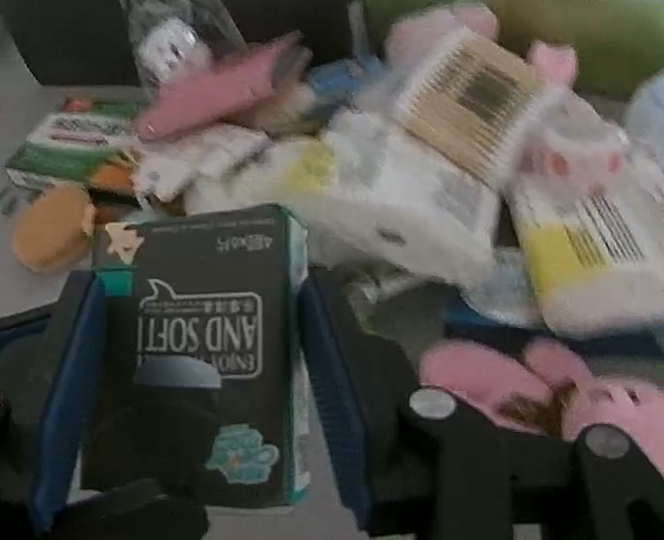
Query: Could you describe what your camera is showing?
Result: My gripper is around a dark box in front of a cluttered pile of packaged goods, pink soft toys and other small items on a grey surface.
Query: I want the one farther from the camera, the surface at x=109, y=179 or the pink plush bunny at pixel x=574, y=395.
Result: the surface at x=109, y=179
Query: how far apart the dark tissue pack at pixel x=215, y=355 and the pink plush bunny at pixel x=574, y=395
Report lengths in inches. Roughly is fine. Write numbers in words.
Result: six inches
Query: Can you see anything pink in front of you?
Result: Yes, there are several pink things, including a soft toy at the lower right.
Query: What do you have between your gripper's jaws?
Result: A dark box with upside-down white lettering is between my jaws.
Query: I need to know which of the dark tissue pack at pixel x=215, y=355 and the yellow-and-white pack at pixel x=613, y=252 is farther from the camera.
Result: the yellow-and-white pack
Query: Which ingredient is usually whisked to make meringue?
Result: Egg whites, with sugar
